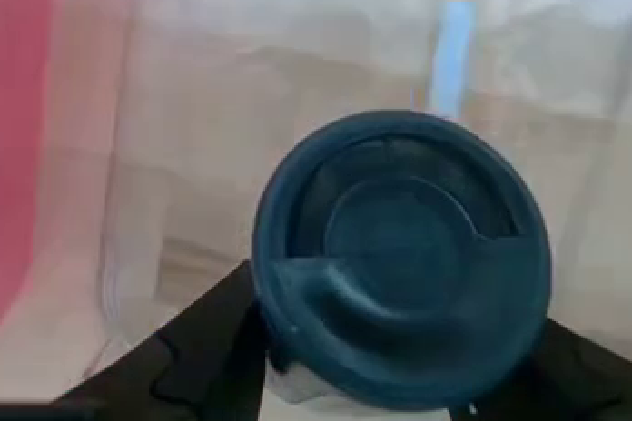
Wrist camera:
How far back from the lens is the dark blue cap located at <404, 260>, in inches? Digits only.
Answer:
3.0
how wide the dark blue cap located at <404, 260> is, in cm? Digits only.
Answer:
3.8
